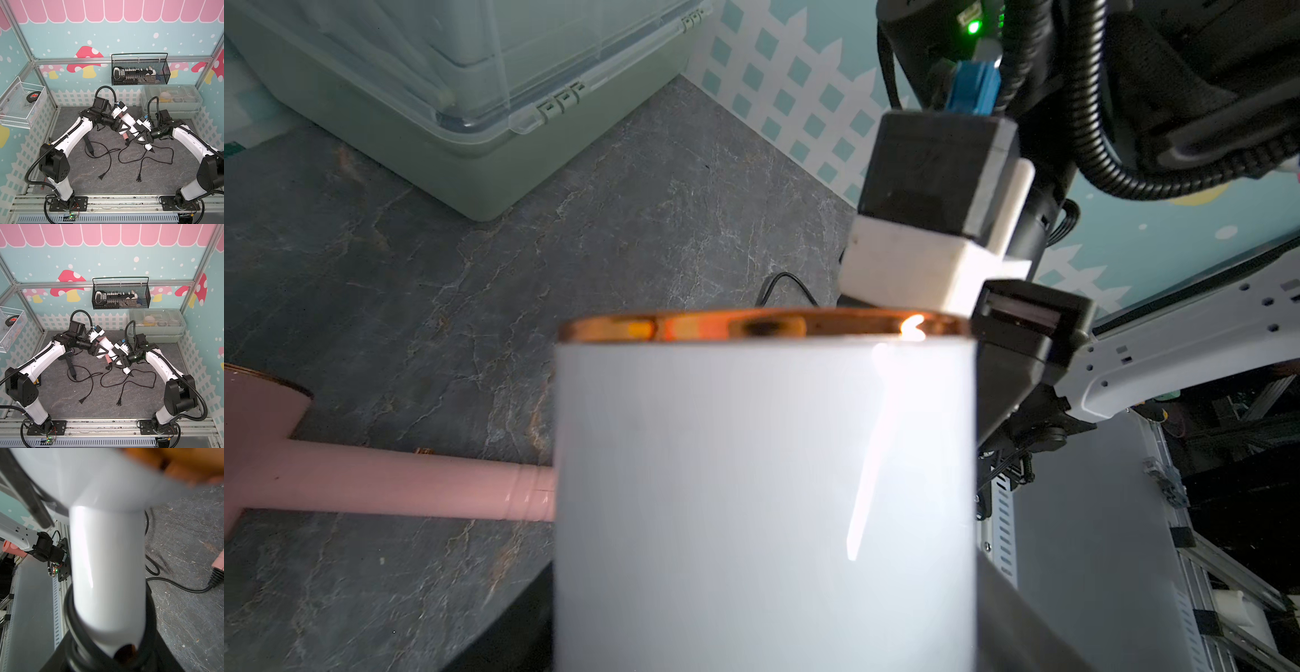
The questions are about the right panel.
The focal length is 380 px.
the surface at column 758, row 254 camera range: 19.4 inches
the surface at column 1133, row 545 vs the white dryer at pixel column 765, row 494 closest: the white dryer at pixel column 765, row 494
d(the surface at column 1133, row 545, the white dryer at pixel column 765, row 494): 32.3 inches
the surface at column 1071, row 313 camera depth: 5.6 inches
